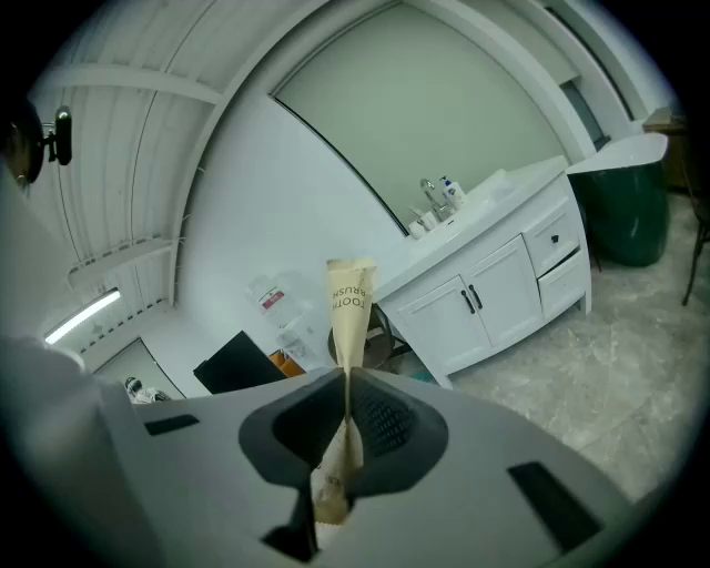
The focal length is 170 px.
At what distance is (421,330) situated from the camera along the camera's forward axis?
2.329 feet

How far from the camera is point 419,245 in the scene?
88.4cm

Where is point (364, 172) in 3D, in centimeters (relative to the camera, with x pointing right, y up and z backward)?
(6.4, 76.0, -102.3)

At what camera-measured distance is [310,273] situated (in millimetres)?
1320

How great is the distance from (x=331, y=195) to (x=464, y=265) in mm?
898

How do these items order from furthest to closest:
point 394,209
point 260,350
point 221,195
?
point 221,195, point 394,209, point 260,350

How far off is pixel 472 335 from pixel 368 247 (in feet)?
2.59

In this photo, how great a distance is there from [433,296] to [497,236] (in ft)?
1.09

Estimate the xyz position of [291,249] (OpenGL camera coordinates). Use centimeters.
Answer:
(-50.9, 27.6, -127.7)

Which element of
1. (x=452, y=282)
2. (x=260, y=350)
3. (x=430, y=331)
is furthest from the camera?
(x=260, y=350)

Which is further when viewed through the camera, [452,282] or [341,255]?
[341,255]

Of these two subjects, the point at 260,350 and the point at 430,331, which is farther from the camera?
the point at 260,350

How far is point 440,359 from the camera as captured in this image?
0.75 meters

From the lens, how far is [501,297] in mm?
558

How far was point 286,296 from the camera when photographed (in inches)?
54.09

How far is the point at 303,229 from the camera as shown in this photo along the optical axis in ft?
3.87

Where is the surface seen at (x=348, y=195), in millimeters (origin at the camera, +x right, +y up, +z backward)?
(-39, 562, -1000)

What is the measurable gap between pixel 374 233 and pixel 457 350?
2.698ft

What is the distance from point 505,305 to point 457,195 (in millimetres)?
611

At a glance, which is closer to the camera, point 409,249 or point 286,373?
point 409,249

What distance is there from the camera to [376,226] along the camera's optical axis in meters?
1.04

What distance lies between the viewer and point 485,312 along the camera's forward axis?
600 millimetres

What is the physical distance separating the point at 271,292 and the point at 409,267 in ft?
3.67
